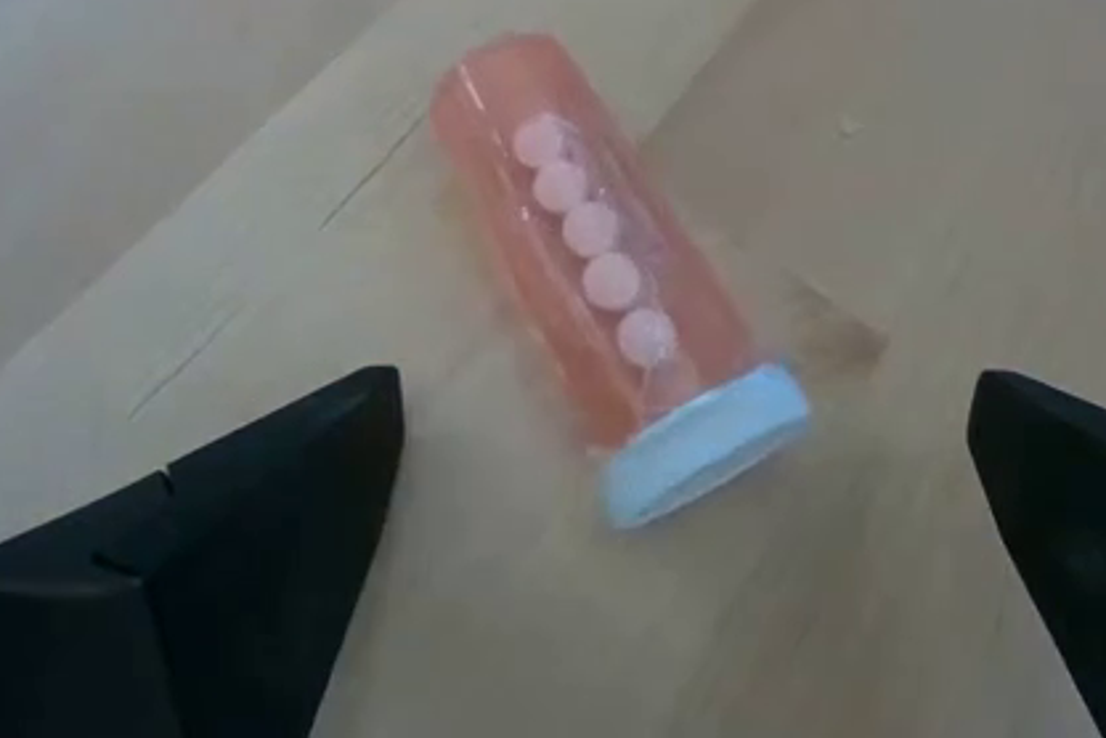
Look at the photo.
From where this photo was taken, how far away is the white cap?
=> It's roughly 10.5 centimeters from the lens.
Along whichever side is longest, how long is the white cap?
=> 2.9 centimeters.
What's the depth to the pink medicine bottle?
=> Approximately 11.8 centimeters.
